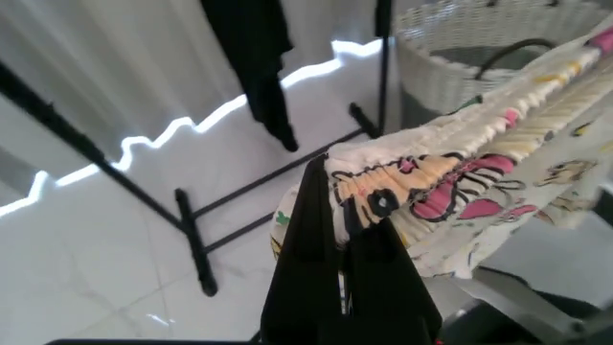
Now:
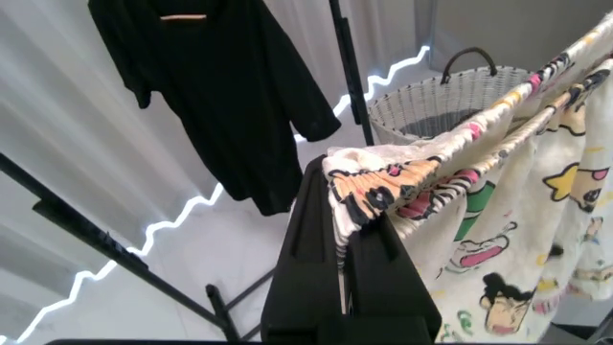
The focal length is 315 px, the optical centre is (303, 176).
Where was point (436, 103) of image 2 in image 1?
[474, 31]
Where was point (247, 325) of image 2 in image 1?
[214, 235]
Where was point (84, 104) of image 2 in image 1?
out of view
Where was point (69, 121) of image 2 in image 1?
out of view
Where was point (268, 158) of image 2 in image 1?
[264, 49]
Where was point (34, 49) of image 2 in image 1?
out of view
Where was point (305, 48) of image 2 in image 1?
out of view
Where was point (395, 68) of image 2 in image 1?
out of view
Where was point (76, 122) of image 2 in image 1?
out of view
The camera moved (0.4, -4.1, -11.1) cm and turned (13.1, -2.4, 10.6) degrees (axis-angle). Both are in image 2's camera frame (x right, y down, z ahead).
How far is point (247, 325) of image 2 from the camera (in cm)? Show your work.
In image 1: (214, 235)
Lens distortion: small
Without the rotation = (214, 235) rotated by (-13.1, 2.4, -10.6) degrees = (242, 329)
Parallax in x = 242 - 247 = -5 px, too small to triangulate
Estimated depth ≈ 104.8 cm
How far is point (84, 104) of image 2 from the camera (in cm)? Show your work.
In image 1: out of view, so can't triangulate
Estimated depth ≈ 87.4 cm
